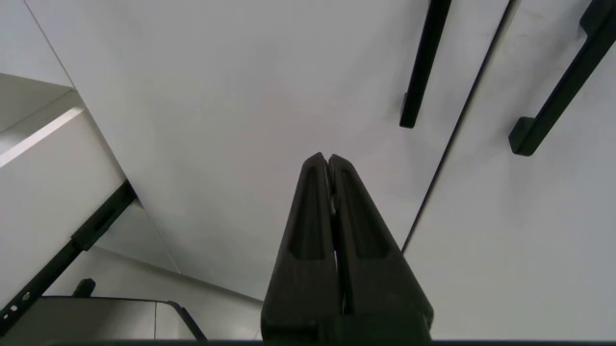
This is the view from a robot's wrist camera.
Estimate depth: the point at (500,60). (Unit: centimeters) I'd say 19.8 cm.
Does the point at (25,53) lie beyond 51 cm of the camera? no
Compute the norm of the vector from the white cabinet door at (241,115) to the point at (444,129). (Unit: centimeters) Around 18.0 cm, point to point.
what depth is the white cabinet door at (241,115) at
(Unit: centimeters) About 29.9 cm.
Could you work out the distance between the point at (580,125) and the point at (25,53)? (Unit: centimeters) roughly 49.8 cm
